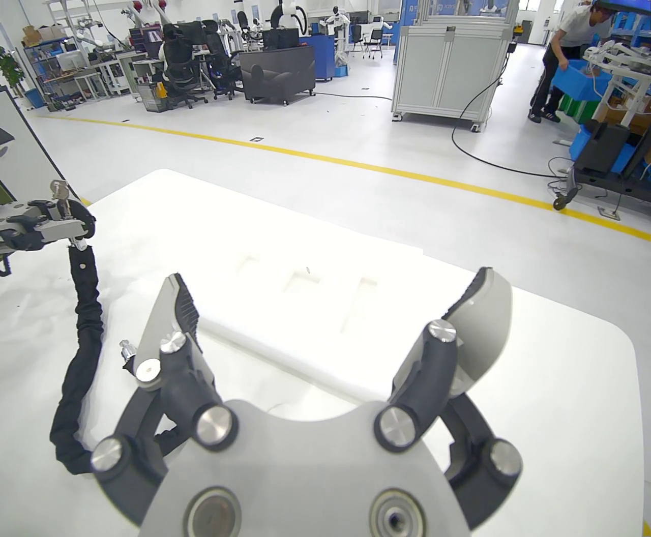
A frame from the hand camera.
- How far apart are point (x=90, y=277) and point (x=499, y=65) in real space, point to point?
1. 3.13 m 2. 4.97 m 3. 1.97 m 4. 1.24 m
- 1
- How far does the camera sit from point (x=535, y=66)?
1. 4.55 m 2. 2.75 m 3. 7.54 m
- 1
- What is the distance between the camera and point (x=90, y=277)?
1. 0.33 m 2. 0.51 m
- 1
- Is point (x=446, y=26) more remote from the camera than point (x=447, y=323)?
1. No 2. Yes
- 2
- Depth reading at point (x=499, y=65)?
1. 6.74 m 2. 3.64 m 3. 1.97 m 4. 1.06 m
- 3
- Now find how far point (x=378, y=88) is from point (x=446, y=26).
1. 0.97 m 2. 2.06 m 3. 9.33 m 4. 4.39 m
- 2
